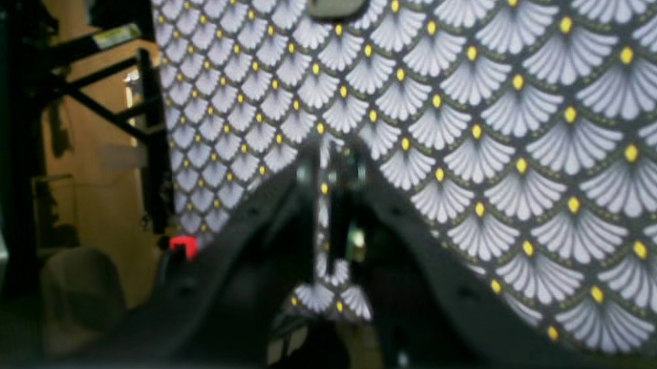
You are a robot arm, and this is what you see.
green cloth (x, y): Can't see any green cloth
